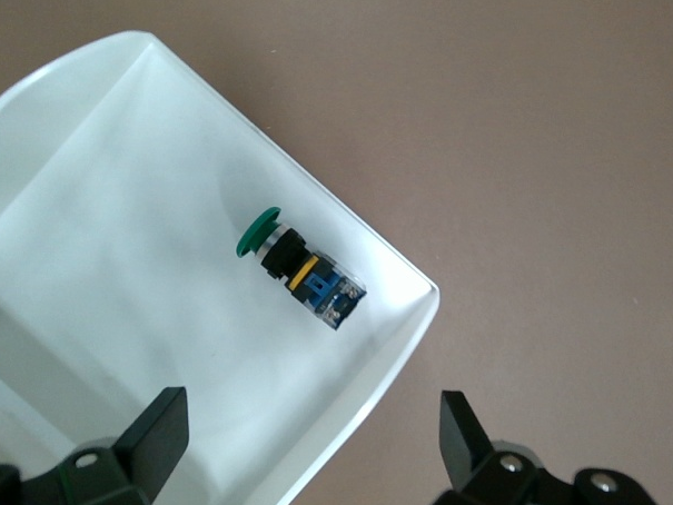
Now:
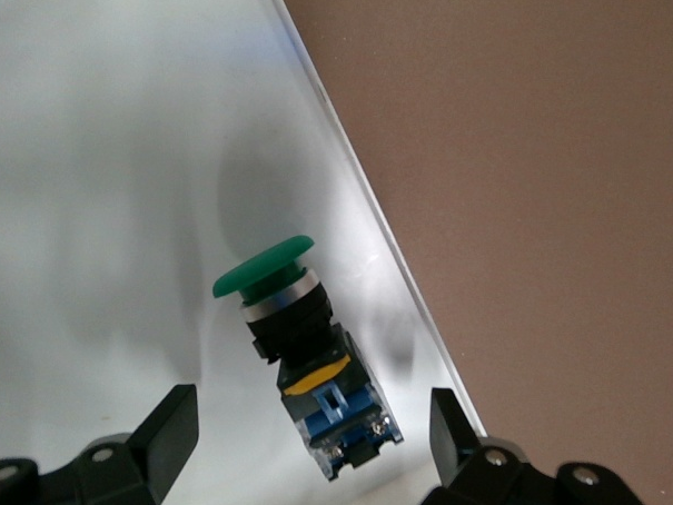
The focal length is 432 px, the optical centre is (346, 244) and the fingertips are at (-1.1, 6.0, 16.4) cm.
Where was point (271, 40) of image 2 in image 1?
[219, 113]
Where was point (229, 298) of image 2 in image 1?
[247, 255]
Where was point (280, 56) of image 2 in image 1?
[227, 119]
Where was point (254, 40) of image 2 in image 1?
[210, 117]
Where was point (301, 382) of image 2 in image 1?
[294, 279]
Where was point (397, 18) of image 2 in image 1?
[300, 60]
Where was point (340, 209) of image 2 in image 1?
[293, 187]
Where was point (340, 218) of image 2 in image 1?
[294, 192]
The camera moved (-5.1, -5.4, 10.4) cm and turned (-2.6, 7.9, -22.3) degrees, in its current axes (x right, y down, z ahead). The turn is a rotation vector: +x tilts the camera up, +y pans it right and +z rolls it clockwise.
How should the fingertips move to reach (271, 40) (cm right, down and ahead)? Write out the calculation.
In image 1: (219, 113)
Lens distortion: small
With the camera's turn undone = (219, 113) rotated by (2.6, -7.9, 22.3) degrees = (218, 33)
Disparity in x = 218 - 271 = -53 px
Pixels from centre = 218 - 346 = -128 px
Depth = (focal length * move right - pixels from centre * move ahead) / disparity = (432 * (-5.1) - (-128) * 10.4) / (-53) = (-2203.2 - (-1331.2)) / (-53) = -872 / (-53) = 16.5 cm
Right of the camera = (x - centre x) * depth / focal length = (271 - 346) * 16.5 / 432 = -2.9 cm
Down from the camera = (y - centre y) * depth / focal length = (40 - 244) * 16.5 / 432 = -7.8 cm
Offset = (right, down, depth) - fingertips = (-2.9, -7.8, 16.5) - (-1.1, 6.0, 16.4) = (-1.8, -13.8, 0.1) cm
Would the fingertips close on that exact spot? no
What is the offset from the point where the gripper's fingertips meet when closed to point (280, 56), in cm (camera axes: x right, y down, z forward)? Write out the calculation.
In image 1: (227, 119)
Lens distortion: small
With the camera's turn undone = (227, 119) rotated by (2.6, -7.9, 22.3) degrees = (224, 42)
Disparity in x = 224 - 280 = -56 px
Pixels from centre = 224 - 346 = -122 px
Depth = (focal length * move right - pixels from centre * move ahead) / disparity = (432 * (-5.1) - (-122) * 10.4) / (-56) = (-2203.2 - (-1268.8)) / (-56) = -934.4 / (-56) = 16.7 cm
Right of the camera = (x - centre x) * depth / focal length = (280 - 346) * 16.7 / 432 = -2.6 cm
Down from the camera = (y - centre y) * depth / focal length = (56 - 244) * 16.7 / 432 = -7.3 cm
Offset = (right, down, depth) - fingertips = (-2.6, -7.3, 16.7) - (-1.1, 6.0, 16.4) = (-1.5, -13.3, 0.3) cm
Would the fingertips close on that exact spot? no
